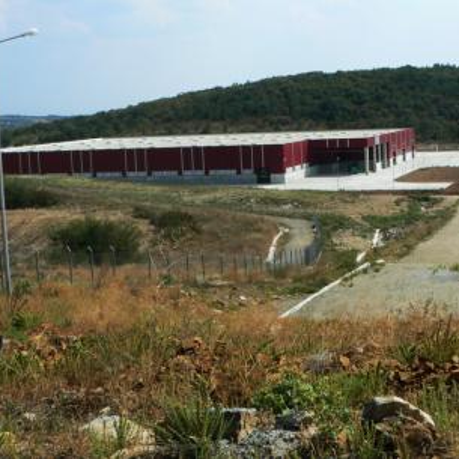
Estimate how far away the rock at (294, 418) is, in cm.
668.0
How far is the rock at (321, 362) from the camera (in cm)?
921.9
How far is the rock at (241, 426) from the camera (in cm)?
672.7
